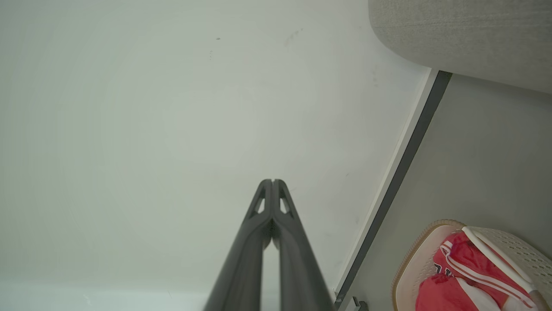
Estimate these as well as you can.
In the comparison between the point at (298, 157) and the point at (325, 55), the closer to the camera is the point at (325, 55).
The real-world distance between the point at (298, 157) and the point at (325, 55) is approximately 276 mm.
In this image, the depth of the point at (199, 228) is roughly 768 mm.
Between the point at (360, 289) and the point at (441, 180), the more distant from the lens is the point at (360, 289).
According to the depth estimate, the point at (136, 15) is 436 mm from the camera.
